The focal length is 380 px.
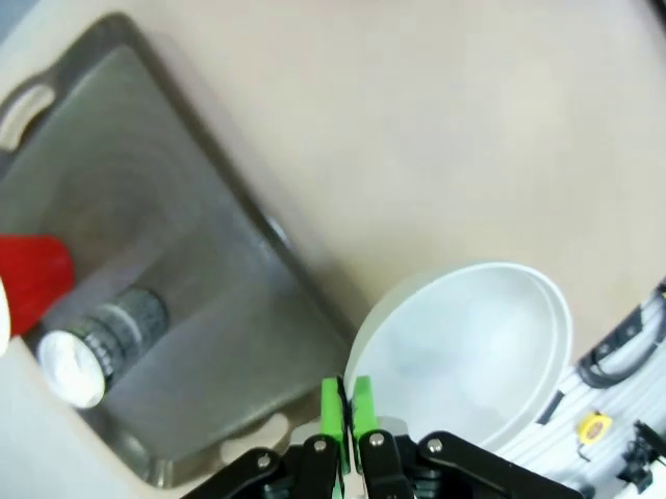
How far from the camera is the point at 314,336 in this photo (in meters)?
0.30

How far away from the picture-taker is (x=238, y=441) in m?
0.32

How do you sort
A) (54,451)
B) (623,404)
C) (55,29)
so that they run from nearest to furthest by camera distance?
1. (55,29)
2. (54,451)
3. (623,404)

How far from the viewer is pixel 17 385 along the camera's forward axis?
1.002ft

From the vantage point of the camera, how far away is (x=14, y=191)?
257 millimetres

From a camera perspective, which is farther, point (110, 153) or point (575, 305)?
point (575, 305)

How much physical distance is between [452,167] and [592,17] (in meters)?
0.26

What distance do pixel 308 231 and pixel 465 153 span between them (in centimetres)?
14.4

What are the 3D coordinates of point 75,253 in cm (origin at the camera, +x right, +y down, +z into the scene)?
(-21.3, -0.4, 27.5)

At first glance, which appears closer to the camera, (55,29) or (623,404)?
(55,29)

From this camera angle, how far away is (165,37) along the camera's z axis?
0.796ft

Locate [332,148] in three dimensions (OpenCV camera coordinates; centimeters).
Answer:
(0.6, -8.3, 27.7)

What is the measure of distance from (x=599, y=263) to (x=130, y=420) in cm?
51.1

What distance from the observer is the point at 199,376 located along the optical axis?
304 mm

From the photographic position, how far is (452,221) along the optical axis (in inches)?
11.83

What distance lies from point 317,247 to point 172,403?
19.7cm

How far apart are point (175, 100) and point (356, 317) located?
0.23 meters

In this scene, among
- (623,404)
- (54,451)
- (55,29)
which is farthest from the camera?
(623,404)

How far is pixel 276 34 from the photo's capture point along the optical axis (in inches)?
9.94

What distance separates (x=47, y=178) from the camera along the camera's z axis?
0.844 feet

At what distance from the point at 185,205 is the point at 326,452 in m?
0.23

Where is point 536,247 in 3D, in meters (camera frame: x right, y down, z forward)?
(0.198, -0.009, 0.316)
